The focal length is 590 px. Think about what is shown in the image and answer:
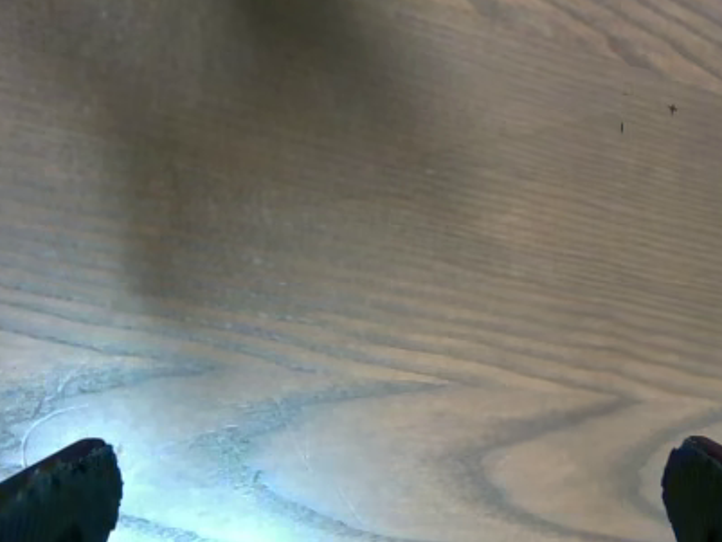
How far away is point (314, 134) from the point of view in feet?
0.85

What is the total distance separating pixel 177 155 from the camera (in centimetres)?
24.3

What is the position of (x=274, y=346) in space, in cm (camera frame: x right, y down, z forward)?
(-3.7, 3.2, 25.4)

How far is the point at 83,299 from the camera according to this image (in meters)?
0.23

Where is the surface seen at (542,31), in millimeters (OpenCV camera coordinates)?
(93, -123, 292)

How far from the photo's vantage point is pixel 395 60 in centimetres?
27.0

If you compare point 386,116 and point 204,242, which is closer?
point 204,242

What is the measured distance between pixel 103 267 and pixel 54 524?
0.17 meters

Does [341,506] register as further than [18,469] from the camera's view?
Yes

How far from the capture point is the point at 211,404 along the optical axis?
0.25 m

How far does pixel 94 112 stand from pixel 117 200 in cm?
3.6

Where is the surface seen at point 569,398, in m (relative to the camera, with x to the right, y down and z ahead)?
(0.108, 0.066, 0.295)

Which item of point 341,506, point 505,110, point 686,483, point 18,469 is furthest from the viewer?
point 505,110

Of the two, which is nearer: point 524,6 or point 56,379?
point 56,379

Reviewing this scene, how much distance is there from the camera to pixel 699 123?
320 mm

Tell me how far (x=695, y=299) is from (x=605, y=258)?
2.61 inches

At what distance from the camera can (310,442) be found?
258mm

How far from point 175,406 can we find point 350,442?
7.6 cm

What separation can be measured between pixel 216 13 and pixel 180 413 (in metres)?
0.17

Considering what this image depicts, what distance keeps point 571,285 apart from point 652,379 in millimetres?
73

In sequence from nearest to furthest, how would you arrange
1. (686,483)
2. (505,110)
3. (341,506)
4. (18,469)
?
(686,483) < (18,469) < (341,506) < (505,110)

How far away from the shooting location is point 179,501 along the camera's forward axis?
0.24 metres

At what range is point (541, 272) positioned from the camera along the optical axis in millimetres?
291
